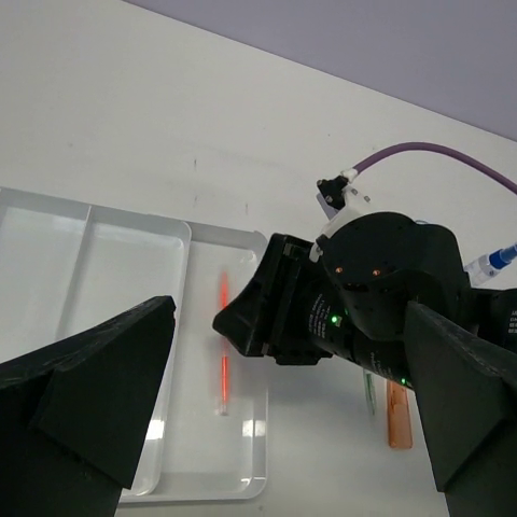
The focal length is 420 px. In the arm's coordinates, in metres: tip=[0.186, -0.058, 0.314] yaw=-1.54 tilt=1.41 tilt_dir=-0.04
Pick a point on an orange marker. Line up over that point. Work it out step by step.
Orange marker: pixel (223, 279)
Where the gripper would land: (168, 423)
Gap right in the image ≈ 0.036 m
Gap up in the image ≈ 0.157 m
Image right, in the arm's axes = (cos(yaw), sin(yaw)) = (cos(-1.54), sin(-1.54)) = (0.031, -1.000)
Image up, in the arm's axes = (-sin(yaw), cos(yaw)) = (1.000, 0.031)
Move = gap right * image right + gap up * image up = 0.036 * (0.031, -1.000) + 0.157 * (1.000, 0.031) = (0.158, -0.031) m
Goal = tip + move = (0.186, -0.058) + (0.158, -0.031) = (0.344, -0.089) m
Length of the move = sqrt(0.158^2 + (-0.031)^2) = 0.161 m
Lined up to begin with (within 0.02 m)? 0.161 >= 0.02, so no
